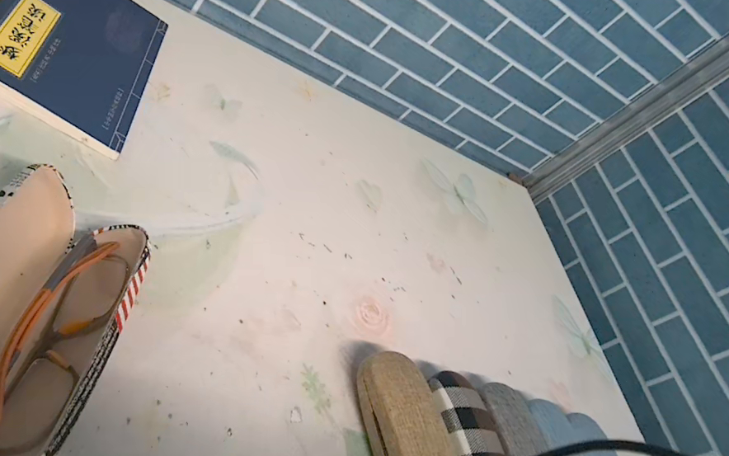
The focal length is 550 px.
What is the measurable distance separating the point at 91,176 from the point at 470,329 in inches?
16.53

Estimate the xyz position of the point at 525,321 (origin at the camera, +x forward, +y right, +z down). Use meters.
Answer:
(0.728, 0.181, 0.102)

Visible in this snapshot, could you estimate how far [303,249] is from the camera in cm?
50.3

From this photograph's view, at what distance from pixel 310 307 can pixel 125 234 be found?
0.184 meters

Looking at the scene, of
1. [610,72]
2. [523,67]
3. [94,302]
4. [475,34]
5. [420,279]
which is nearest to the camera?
[94,302]

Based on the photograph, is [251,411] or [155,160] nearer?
[251,411]

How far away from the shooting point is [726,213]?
0.834 metres

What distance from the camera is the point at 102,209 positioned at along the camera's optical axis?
0.368 m

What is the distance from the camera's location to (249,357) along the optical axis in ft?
1.316

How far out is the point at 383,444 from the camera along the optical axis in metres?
0.433

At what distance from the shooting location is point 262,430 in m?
0.382

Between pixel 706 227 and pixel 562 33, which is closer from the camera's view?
pixel 562 33

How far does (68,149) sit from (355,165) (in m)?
0.336

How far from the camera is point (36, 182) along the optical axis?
29.4 cm

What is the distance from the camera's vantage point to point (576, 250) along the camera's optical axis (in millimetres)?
960

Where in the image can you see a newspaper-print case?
(2,338)

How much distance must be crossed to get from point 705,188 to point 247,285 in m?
0.689

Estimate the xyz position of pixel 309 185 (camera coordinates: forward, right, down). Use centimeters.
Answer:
(55.6, -6.0, -3.9)
